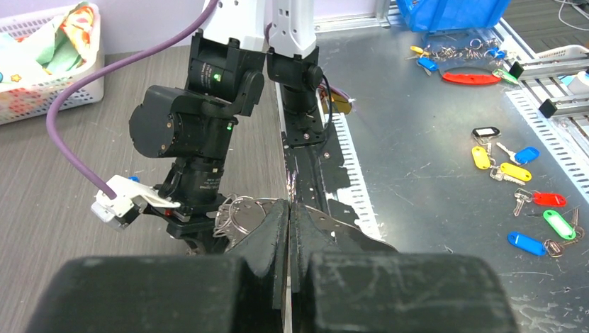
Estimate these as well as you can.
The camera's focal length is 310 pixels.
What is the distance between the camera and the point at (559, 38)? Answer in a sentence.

The estimated depth of the point at (559, 38) from the camera is 2047 mm.

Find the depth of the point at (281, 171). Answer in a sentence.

In camera coordinates, the point at (281, 171) has a depth of 542 mm.

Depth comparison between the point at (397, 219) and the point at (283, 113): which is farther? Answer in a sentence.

Between the point at (397, 219) and the point at (283, 113), the greater distance from the camera belongs to the point at (283, 113).

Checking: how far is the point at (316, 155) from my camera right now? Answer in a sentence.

The distance from the camera to the point at (316, 155) is 554 mm.

